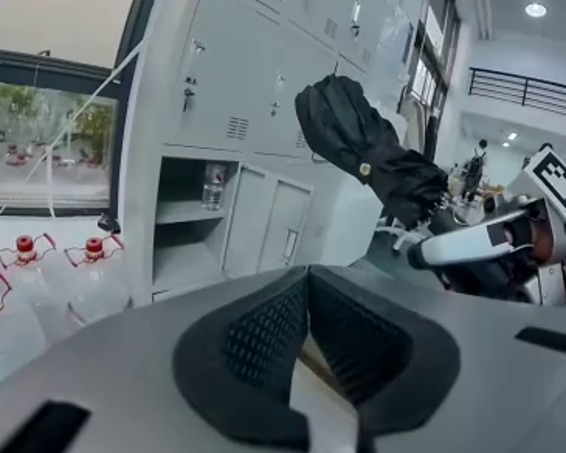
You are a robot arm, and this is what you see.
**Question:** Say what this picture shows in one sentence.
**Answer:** A gripper's black jaws are in the foreground of a bright indoor space, with a folded black umbrella, grey lockers and part of another robotic device beyond them.

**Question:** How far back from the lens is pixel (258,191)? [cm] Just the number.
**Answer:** 73.8

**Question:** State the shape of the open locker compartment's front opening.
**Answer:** It is roughly rectangular.

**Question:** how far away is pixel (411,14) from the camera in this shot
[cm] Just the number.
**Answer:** 155.1

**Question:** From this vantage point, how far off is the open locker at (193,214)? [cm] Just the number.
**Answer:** 78.4

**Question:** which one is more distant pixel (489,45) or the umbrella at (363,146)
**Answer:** pixel (489,45)

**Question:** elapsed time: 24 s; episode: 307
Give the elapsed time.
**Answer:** 24 s

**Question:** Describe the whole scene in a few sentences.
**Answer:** The view looks past a pair of dark gripper jaws toward a bank of grey lockers, one of which is open with a clear bottle inside. A folded black umbrella hangs in front of the lockers, and a mechanical device with a black-and-white marker is at the right. Large clear containers with red caps stand by a window on the left, and a railing runs along an upper level in the background.

